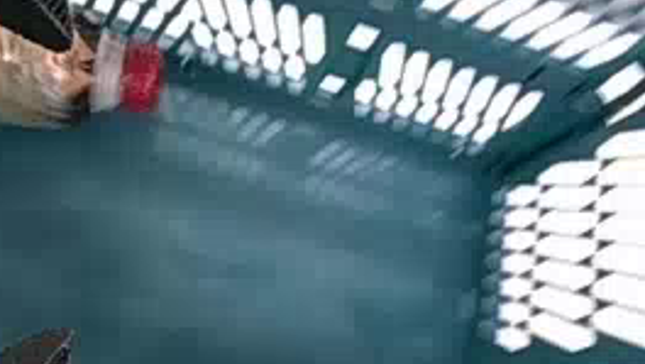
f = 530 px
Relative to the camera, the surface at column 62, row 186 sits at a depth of 28.9 cm.
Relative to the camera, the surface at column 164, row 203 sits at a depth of 30.3 cm.
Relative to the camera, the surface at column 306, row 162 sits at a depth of 33.5 cm.
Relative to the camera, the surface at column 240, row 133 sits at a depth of 32.9 cm.
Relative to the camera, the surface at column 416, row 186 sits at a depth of 35.2 cm.
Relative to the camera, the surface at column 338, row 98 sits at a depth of 32.2 cm.
